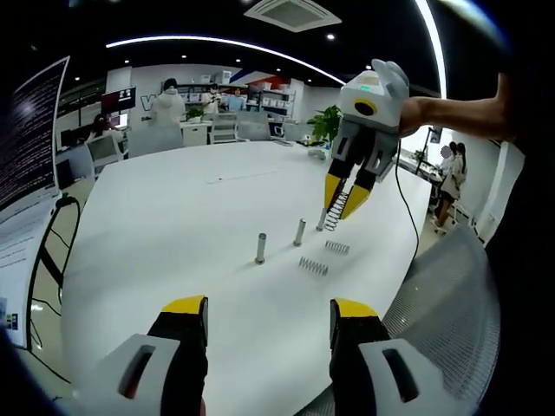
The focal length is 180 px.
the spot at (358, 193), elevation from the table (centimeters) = 16.2
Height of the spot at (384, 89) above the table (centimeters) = 28.7
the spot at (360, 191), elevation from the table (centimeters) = 16.5
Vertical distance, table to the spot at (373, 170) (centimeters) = 19.3
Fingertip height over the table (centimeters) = 12.3
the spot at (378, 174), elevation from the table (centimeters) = 19.0
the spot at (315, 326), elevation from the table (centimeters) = 0.0
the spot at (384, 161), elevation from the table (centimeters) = 20.7
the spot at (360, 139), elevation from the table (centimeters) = 22.2
